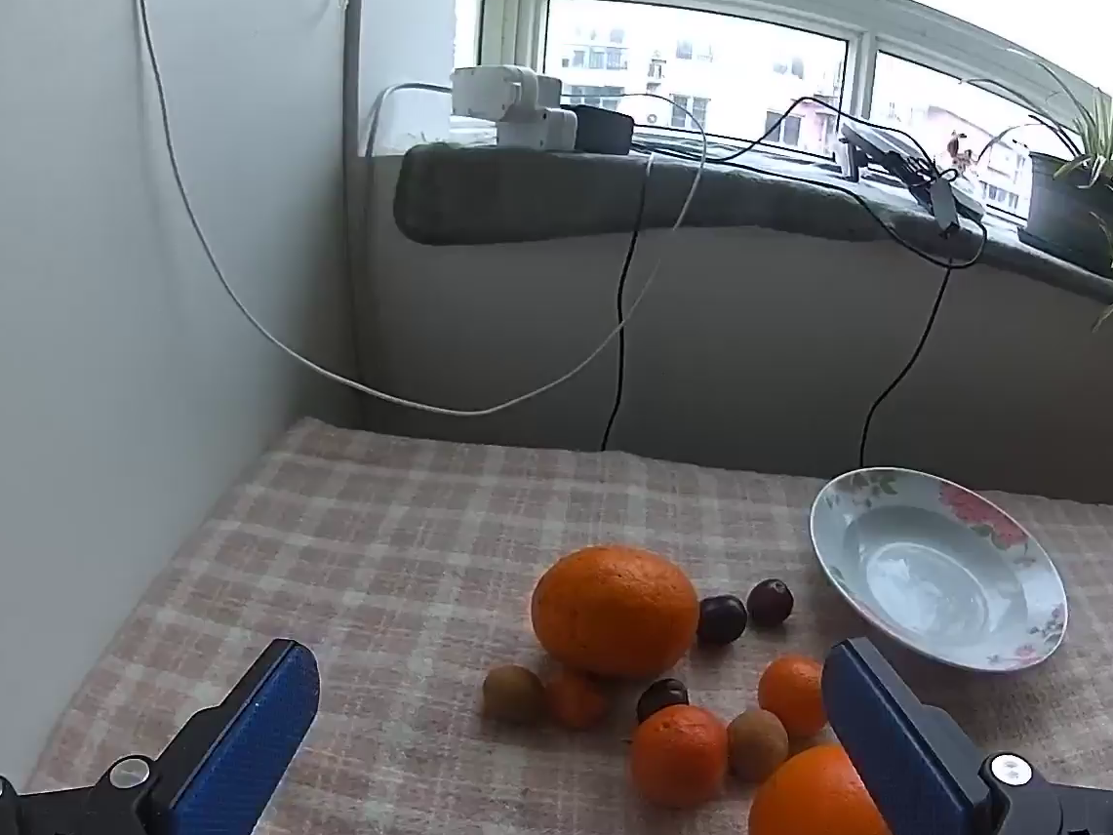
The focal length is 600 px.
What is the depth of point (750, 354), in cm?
50.2
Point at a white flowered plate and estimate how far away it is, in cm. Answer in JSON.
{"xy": [922, 554], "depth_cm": 34.0}
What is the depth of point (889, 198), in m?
0.48
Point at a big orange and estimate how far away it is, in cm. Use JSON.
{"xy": [608, 612], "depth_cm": 23.1}
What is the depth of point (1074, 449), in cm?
51.7
